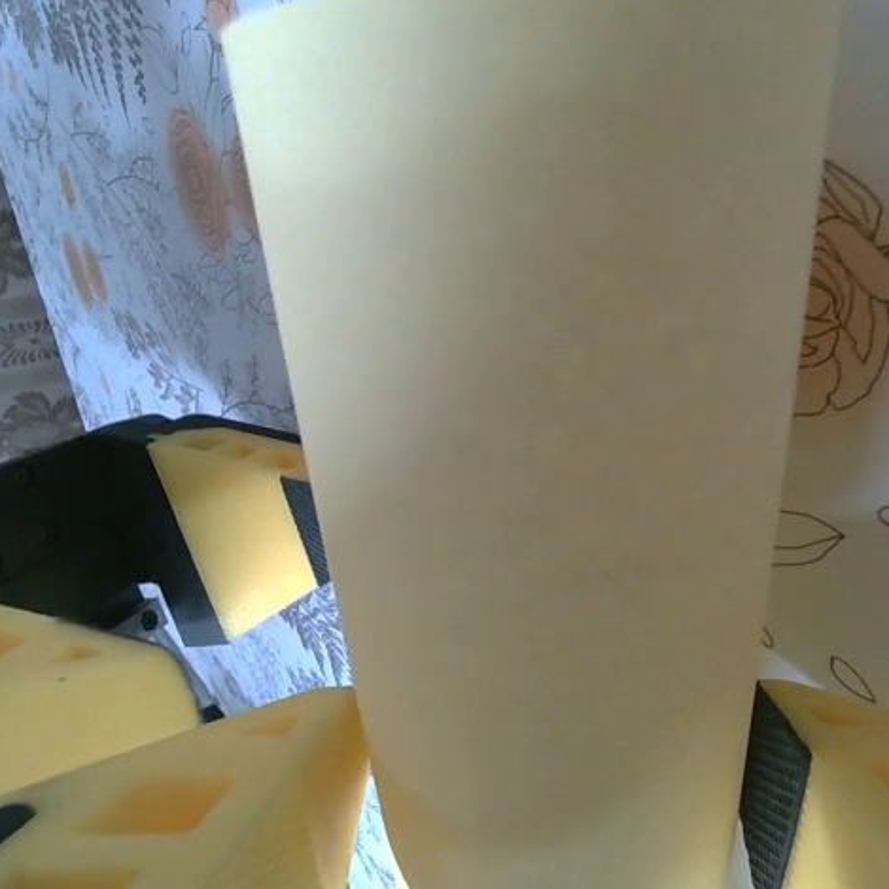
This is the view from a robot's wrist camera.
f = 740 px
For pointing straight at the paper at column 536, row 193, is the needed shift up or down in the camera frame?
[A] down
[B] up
B
